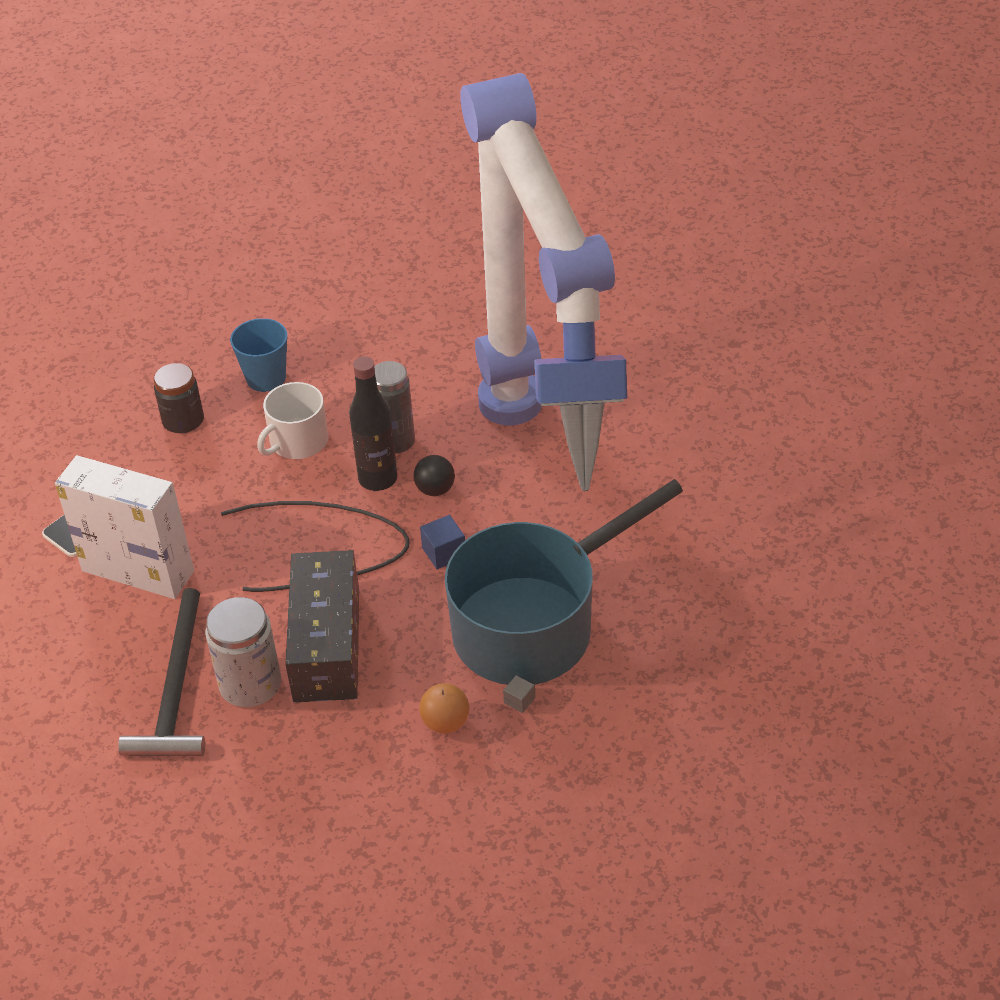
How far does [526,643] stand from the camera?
2.405 m

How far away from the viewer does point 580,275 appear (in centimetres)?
243.6

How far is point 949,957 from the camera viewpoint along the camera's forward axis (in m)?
2.169

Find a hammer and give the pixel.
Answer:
(171,695)

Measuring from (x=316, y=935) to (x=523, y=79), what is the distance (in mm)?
1139

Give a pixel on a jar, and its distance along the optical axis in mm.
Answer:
[397,402], 2708 mm

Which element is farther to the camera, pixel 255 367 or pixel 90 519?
pixel 255 367

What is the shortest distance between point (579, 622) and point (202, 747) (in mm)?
526

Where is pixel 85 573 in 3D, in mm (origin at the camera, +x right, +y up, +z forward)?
(-602, -107, 2645)

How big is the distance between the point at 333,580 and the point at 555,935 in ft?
1.939

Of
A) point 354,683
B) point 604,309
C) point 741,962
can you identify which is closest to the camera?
point 741,962

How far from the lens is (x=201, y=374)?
2932 millimetres

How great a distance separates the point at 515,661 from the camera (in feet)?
7.984

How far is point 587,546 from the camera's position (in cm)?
249.1

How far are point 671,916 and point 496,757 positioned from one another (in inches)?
12.70

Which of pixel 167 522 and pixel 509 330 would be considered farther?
pixel 509 330

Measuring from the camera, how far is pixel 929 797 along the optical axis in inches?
91.55

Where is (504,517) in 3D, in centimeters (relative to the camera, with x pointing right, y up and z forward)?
(0.7, -2.6, 269.0)

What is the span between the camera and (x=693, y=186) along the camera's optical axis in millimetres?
3223
